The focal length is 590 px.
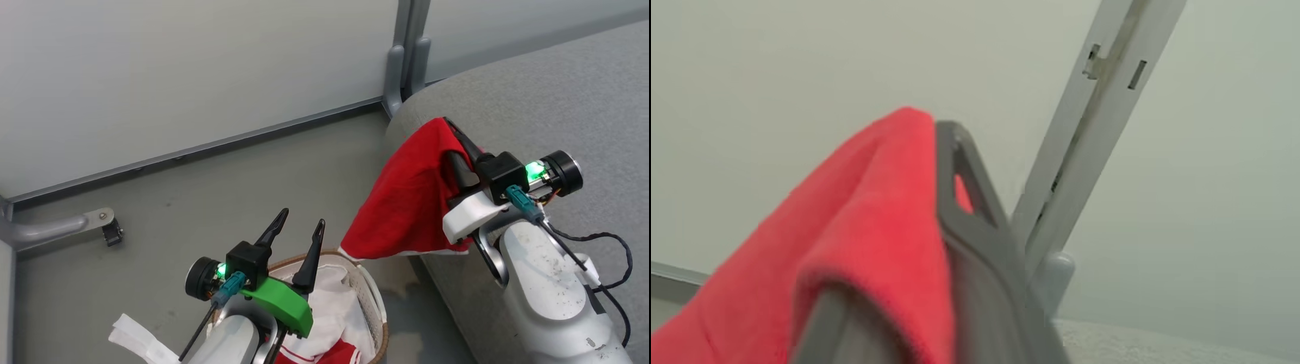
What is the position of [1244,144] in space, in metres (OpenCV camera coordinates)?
(0.311, -0.046, 0.714)

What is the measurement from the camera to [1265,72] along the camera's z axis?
669mm

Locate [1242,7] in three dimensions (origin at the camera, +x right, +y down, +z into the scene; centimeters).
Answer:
(28.3, -18.6, 62.7)

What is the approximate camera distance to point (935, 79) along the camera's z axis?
638 mm

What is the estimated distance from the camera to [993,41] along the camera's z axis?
0.622 metres

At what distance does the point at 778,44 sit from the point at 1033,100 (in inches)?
11.40

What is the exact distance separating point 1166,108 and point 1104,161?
0.305 ft

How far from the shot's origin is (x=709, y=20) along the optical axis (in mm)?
575

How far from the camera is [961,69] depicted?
0.635 meters

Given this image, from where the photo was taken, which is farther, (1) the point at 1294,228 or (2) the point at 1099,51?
(1) the point at 1294,228

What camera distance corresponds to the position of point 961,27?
2.004 ft

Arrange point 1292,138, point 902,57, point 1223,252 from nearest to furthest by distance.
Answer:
point 902,57
point 1292,138
point 1223,252

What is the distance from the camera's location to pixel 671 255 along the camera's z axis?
72.1cm

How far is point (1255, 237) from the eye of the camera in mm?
784

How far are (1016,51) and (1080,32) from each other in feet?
0.231

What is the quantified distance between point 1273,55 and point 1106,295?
36.0cm

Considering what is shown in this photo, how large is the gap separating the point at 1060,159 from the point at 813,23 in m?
0.326

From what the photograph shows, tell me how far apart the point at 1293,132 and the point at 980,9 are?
394mm

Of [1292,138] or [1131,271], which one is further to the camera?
[1131,271]

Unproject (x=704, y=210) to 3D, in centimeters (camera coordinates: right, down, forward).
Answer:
(-32.9, 3.6, 69.2)

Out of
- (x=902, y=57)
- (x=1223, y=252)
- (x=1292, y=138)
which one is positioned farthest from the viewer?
(x=1223, y=252)

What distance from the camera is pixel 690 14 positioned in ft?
1.864

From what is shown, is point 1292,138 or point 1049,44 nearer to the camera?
point 1049,44
